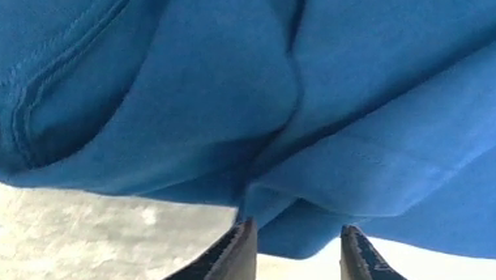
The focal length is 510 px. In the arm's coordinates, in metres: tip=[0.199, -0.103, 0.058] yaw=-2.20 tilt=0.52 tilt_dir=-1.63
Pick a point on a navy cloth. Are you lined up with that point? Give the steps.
Navy cloth: at (471, 55)
Where the gripper would land: (268, 189)
Error right in the image ≈ 0.082 m
Error up in the image ≈ 0.030 m
Image right, in the arm's axes = (cos(yaw), sin(yaw)) = (cos(-2.20), sin(-2.20)) = (-0.589, -0.808)
Image up, in the arm's axes = (-sin(yaw), cos(yaw)) = (0.808, -0.589)
Move = error right · image right + error up · image up = 0.082 · (-0.589, -0.808) + 0.030 · (0.808, -0.589) = (-0.024, -0.084) m
Goal = tip + move = (0.199, -0.103) + (-0.024, -0.084) = (0.175, -0.187) m
Length of the move = √((-0.024)² + (-0.084)²) = 0.087 m
Lined up (within 0.02 m)? 0.087 ≥ 0.02, so no
